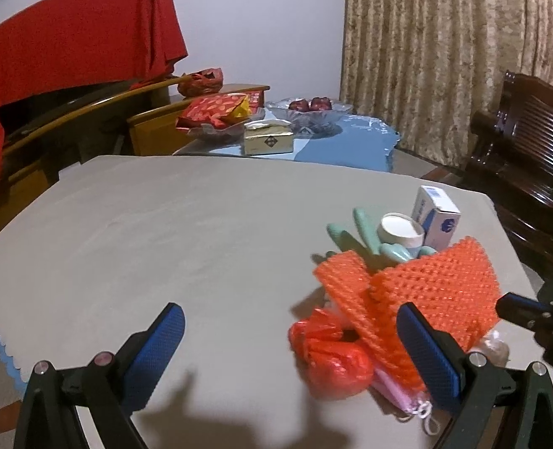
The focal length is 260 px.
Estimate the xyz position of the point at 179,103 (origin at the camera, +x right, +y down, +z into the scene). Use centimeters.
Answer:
(-49.1, -60.3, 112.7)

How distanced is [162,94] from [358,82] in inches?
72.24

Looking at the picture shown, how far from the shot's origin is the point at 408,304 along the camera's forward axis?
100mm

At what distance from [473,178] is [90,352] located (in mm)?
1506

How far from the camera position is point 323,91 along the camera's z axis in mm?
2219

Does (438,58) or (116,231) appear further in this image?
(438,58)

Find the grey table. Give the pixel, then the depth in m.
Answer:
(163,233), 0.384 m

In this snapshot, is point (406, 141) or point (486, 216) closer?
point (486, 216)

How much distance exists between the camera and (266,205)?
16.93 inches

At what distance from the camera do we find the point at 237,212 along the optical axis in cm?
41.8

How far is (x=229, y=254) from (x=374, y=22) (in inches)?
98.16

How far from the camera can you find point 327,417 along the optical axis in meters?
0.167

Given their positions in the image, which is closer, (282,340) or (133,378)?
(133,378)

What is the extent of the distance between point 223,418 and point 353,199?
1.245 feet

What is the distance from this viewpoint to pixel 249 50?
1585 mm

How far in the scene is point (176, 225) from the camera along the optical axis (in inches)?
15.75

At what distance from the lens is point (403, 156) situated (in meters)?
1.955

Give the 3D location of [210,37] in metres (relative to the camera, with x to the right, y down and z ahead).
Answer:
(-0.462, -1.256, 1.356)
